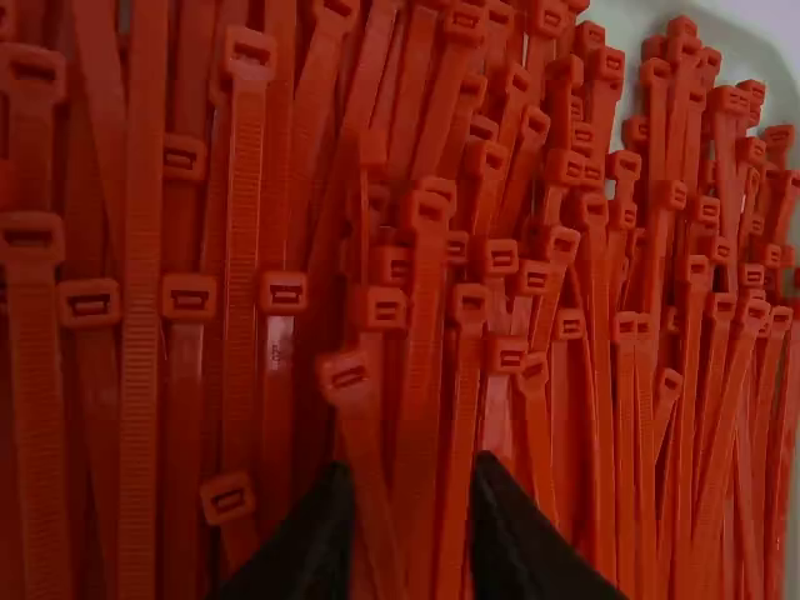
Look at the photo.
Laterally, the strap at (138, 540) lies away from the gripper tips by 4.8 centimetres to the left.
